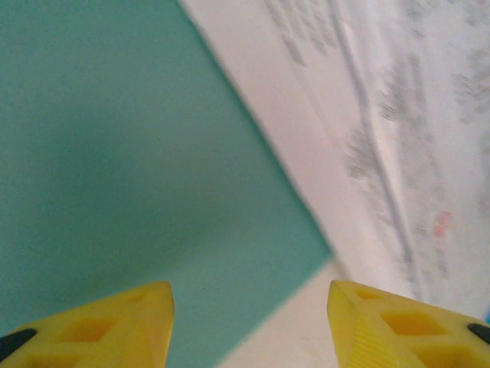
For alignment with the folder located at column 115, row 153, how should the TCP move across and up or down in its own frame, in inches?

The alignment correction needed for the folder located at column 115, row 153 in the tool frame is 1.8 inches to the left and 1.5 inches up.

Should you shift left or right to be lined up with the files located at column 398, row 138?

To reach the files located at column 398, row 138, the hand has to go right.

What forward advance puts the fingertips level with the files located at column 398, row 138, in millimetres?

Measured along the approach axis, the fingertips are short of the files located at column 398, row 138 by 84 millimetres.

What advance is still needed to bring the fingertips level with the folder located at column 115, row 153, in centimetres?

The approach-axis offset between the TCP and the folder located at column 115, row 153 is 2.5 centimetres.

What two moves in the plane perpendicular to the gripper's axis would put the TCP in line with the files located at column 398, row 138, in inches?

To line the gripper up with the files located at column 398, row 138 in its own frame, it should move 3.1 inches to the right and 1.0 inches up.

